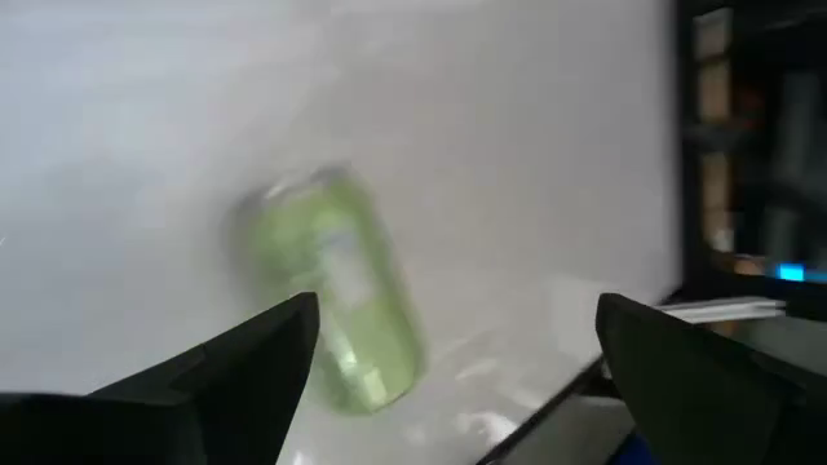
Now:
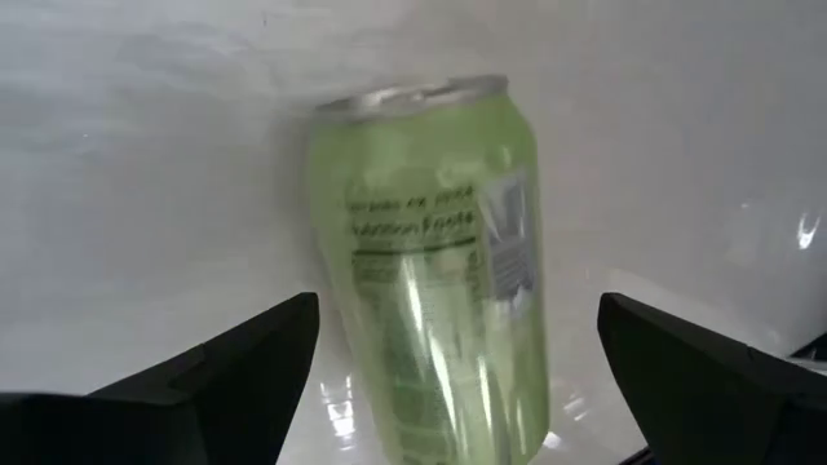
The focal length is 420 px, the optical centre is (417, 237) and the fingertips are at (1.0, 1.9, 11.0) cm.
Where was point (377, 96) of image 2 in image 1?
[277, 188]
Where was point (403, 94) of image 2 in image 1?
[290, 185]
